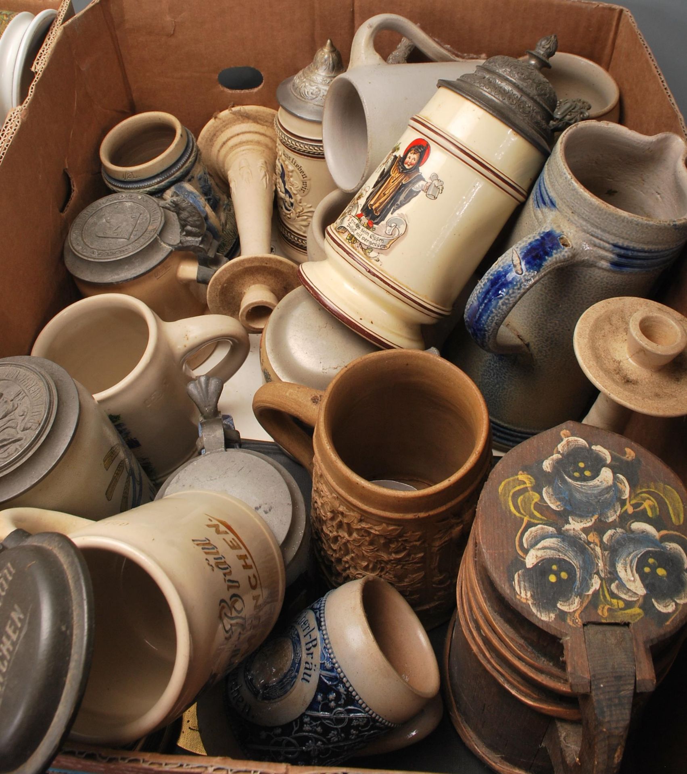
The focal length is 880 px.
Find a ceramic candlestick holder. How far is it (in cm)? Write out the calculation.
Location: (252, 205)
Endpoints: (240, 107), (255, 332)
Size in pixels = sqrt((255 - 240)^2 + (332 - 107)^2) = 225 px
Physical size: about 16.1 cm
Distance from the camera = focal length * physical size / size in pixels = 880 * 16.1 / 225 = 63.0 cm
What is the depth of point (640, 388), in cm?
40.4
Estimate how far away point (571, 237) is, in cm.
44.5
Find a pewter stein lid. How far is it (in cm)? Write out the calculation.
Location: (244, 478)
Endpoints: (186, 387), (306, 566)
Size in pixels = sqrt((306 - 186)^2 + (566 - 387)^2) = 216 px
Physical size: about 12.0 cm
Distance from the camera = focal length * physical size / size in pixels = 880 * 12.0 / 216 = 48.9 cm
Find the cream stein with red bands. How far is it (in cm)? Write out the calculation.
Location: (437, 200)
Endpoints: (347, 323), (554, 36)
Size in pixels = sqrt((554 - 347)^2 + (323 - 36)^2) = 354 px
Physical size: about 19.4 cm
Distance from the camera = focal length * physical size / size in pixels = 880 * 19.4 / 354 = 48.2 cm
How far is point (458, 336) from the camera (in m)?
0.566
